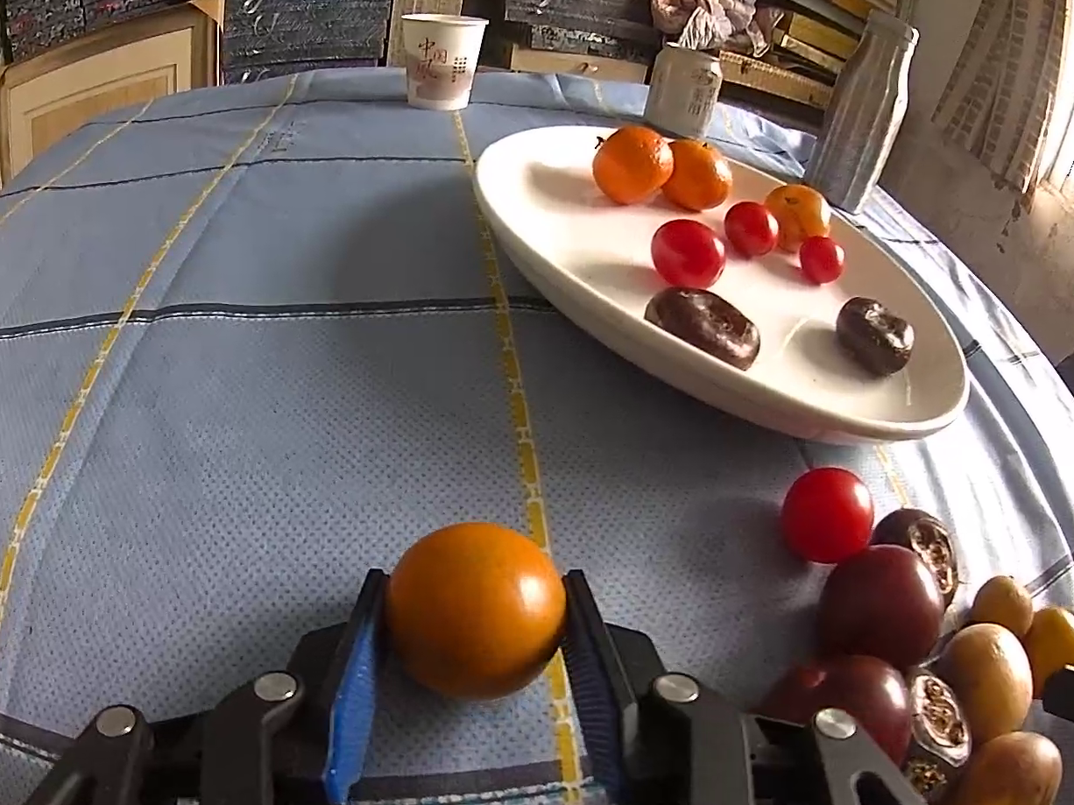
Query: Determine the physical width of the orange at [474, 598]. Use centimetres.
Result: 4
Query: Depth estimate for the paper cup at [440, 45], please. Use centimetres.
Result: 34
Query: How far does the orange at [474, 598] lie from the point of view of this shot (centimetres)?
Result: 10
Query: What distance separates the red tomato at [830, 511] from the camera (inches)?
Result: 5
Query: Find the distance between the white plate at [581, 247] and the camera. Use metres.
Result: 0.23
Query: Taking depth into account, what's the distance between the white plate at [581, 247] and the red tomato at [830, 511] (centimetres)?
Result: 16
